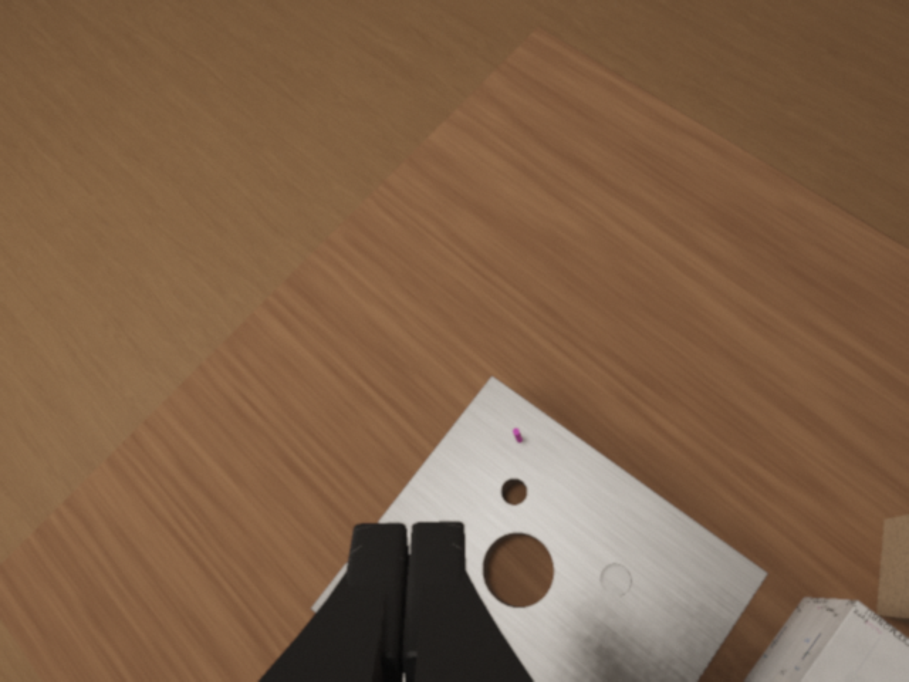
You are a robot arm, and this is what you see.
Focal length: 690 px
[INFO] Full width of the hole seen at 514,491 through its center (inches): 0.7 in
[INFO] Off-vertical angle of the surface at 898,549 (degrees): 0°
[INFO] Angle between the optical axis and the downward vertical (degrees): 22°
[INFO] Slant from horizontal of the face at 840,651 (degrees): 0°
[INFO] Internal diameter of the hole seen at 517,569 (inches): 1.8 in
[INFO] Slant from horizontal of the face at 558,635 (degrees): 0°
